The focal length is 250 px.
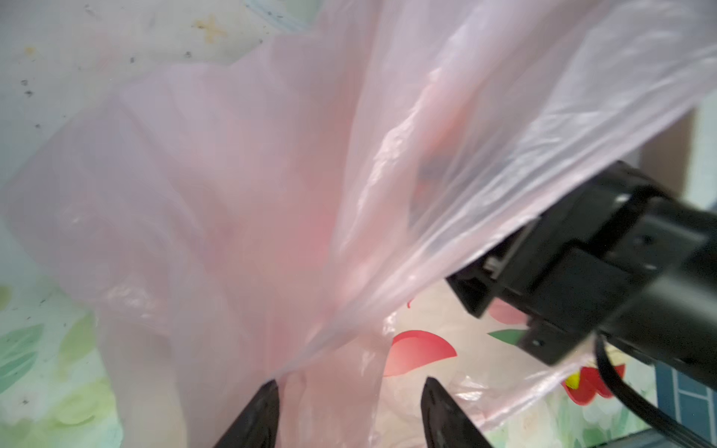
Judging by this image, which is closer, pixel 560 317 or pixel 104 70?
pixel 560 317

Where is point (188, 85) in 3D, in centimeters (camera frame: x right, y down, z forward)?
(-12.6, -11.8, 19.8)

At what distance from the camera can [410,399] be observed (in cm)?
24.7

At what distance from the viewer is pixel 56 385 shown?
0.497ft

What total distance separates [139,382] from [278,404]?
0.473 feet

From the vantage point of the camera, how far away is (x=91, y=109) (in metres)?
0.17

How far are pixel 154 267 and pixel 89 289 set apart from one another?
0.04 m

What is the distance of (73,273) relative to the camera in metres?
0.16

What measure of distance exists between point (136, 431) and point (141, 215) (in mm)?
133

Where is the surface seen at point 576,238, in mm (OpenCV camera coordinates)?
(70, -2, 77)

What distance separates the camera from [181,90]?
195 millimetres

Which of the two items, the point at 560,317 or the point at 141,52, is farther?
the point at 141,52

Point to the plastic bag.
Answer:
[232,194]

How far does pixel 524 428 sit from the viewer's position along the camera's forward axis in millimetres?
320

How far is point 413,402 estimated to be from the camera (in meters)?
0.25

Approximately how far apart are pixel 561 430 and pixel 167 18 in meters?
0.62

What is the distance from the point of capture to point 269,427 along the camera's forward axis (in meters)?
0.08
